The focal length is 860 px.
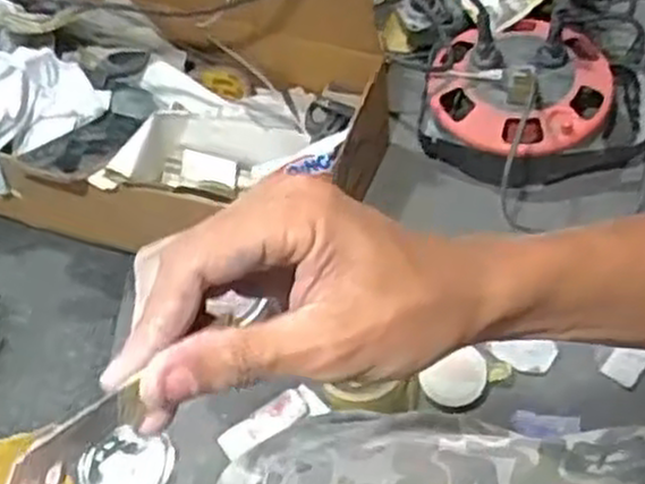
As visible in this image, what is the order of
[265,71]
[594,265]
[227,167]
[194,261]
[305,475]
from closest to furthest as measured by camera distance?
[194,261], [594,265], [305,475], [227,167], [265,71]

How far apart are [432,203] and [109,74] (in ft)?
1.34

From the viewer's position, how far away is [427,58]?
108.7 centimetres

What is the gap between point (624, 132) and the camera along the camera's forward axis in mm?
1048

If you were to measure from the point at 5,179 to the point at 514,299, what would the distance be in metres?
0.74

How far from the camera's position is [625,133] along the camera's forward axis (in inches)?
41.10

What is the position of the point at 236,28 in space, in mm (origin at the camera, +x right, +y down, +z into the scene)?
(-94, -234, 953)

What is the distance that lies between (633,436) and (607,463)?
0.02m

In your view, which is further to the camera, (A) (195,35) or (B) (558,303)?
(A) (195,35)

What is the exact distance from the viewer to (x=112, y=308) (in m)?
0.97

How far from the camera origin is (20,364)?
3.049 feet

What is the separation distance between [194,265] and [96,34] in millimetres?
820

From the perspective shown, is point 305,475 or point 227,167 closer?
point 305,475

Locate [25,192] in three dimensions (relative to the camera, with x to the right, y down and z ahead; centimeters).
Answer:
(-32.8, -5.5, 95.7)

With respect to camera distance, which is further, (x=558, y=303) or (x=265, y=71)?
(x=265, y=71)

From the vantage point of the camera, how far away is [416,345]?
0.31m

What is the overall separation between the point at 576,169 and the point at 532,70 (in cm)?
13.3

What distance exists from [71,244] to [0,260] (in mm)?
81

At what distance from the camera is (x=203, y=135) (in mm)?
910

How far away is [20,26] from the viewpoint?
3.252 feet

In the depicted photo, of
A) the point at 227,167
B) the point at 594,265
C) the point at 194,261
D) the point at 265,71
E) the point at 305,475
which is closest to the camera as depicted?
the point at 194,261

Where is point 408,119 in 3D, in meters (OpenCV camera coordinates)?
(0.107, -0.152, 1.072)

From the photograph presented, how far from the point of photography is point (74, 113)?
98.2 centimetres
